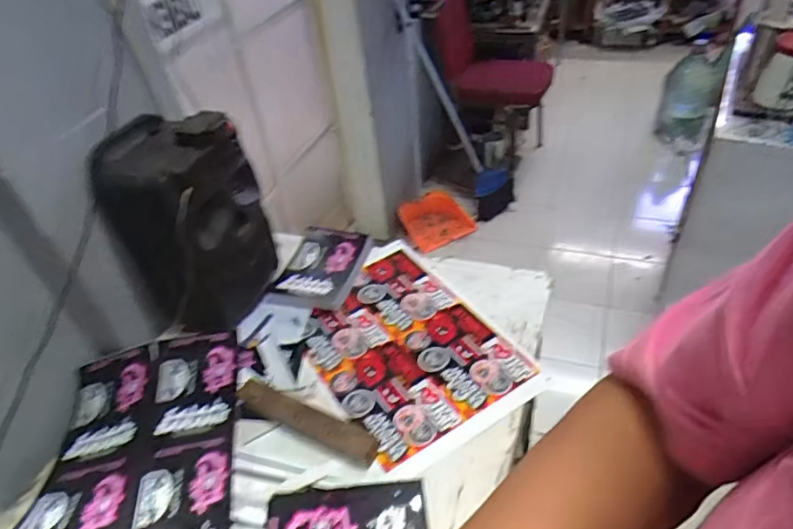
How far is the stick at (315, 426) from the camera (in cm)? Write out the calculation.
Edges: (239, 388), (376, 455)
True size ≈ 24.3 cm
Apparent size = √((376 - 239)² + (455 - 388)²) = 153 px
Focal length ≈ 540 px
Distance from the camera = focal length × true size / apparent size = 540 × 24.3 / 153 = 85.8 cm
